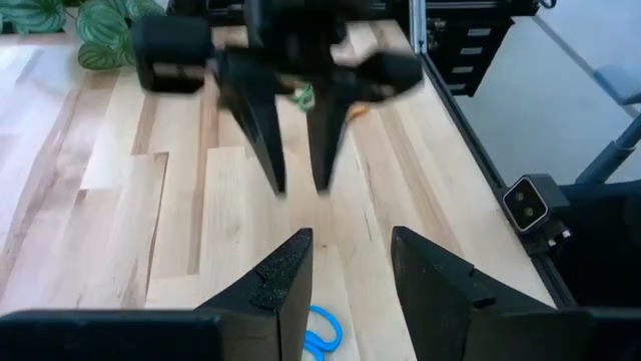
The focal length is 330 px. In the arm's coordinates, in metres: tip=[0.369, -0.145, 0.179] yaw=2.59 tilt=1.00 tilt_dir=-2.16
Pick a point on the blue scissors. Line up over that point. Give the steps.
Blue scissors: pixel (316, 346)
Going straight down, the gripper lands at: (323, 350)
Error right in the picture ≈ -0.005 m
Error up in the picture ≈ 0.003 m
Picture right, in the arm's axes = (cos(yaw), sin(yaw)) = (cos(2.59), sin(2.59)) = (-0.852, 0.524)
Picture up, in the arm's axes = (-sin(yaw), cos(yaw)) = (-0.524, -0.852)
Move = error right · picture right + error up · picture up = -0.005 · (-0.852, 0.524) + 0.003 · (-0.524, -0.852) = (0.003, -0.005) m
Goal = tip + move = (0.369, -0.145) + (0.003, -0.005) = (0.372, -0.150) m
Length of the move = √(0.003² + (-0.005)²) = 0.006 m
Lined up to begin with (within 0.02 m)? 0.006 < 0.02, so yes
